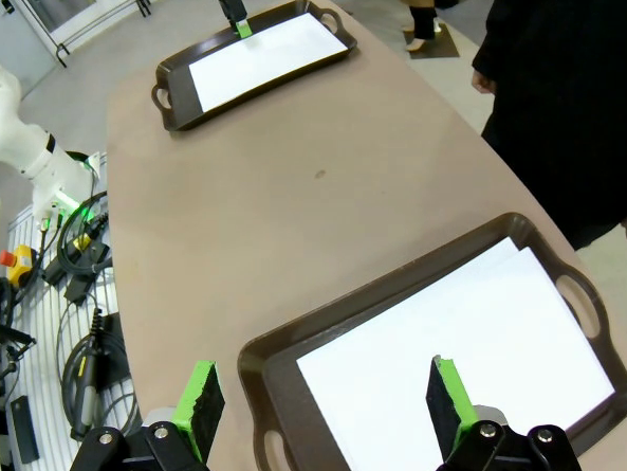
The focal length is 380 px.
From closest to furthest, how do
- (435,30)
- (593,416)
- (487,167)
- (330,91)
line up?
1. (593,416)
2. (487,167)
3. (330,91)
4. (435,30)

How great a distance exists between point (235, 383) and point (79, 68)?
372.5 centimetres

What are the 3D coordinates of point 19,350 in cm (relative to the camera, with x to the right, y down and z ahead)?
(-62.7, 23.6, 61.1)

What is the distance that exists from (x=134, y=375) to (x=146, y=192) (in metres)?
0.311

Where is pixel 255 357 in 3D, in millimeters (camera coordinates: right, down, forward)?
(-67, 138, 416)

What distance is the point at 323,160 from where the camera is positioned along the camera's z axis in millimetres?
558

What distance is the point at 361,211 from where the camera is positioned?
50.1 centimetres

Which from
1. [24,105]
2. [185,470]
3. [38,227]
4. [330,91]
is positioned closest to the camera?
[185,470]

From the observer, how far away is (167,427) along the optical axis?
91 mm

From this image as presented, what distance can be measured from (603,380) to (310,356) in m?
0.347

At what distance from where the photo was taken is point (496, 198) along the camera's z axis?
0.466 meters

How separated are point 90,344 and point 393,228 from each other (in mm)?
581

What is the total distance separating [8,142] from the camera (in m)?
0.593

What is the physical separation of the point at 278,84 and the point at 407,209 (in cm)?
35.0

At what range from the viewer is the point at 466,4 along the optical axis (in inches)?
84.76

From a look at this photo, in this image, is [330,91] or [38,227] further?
[38,227]

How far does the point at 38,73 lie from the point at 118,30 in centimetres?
100.2

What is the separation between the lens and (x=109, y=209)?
2.034 ft

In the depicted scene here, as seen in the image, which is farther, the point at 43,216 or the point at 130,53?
the point at 130,53

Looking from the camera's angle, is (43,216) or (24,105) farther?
(24,105)

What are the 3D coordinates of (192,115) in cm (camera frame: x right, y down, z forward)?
(-22.8, -22.7, 67.6)

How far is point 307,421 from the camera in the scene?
1.251 feet

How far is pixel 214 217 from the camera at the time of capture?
0.551 metres
